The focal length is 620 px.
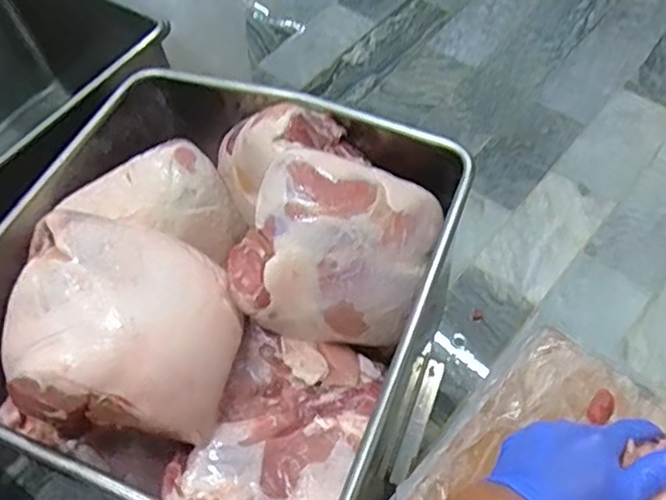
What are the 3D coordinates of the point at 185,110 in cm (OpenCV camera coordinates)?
(-28.3, -26.6, 118.5)

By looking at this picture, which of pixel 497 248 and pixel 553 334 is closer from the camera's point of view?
pixel 553 334

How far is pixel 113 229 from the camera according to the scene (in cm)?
85.4

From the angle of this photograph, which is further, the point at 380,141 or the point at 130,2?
the point at 130,2

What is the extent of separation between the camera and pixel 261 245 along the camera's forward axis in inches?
32.70

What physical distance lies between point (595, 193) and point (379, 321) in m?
1.018

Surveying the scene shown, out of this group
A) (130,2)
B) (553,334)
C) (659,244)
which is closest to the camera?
(553,334)

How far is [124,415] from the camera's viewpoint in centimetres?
77.0

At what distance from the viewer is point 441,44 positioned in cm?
188.3

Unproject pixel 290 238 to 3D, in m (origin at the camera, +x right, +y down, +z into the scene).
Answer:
(-0.056, -0.015, 0.820)

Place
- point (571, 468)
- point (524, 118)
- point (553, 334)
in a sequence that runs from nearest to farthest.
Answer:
point (571, 468) < point (553, 334) < point (524, 118)

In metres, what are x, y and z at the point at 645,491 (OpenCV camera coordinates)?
(0.226, 0.174, 0.448)

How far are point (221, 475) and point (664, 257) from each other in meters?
1.216

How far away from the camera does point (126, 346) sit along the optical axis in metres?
0.738

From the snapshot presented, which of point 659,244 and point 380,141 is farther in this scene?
point 659,244

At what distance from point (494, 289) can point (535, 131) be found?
1.659 ft

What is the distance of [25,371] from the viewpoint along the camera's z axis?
0.721 m

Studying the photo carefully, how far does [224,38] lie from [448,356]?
3.018ft

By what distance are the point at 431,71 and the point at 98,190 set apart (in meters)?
1.173

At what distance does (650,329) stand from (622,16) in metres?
1.005

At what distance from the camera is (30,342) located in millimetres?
737

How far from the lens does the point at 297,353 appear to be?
36.49 inches

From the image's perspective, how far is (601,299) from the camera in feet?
4.889
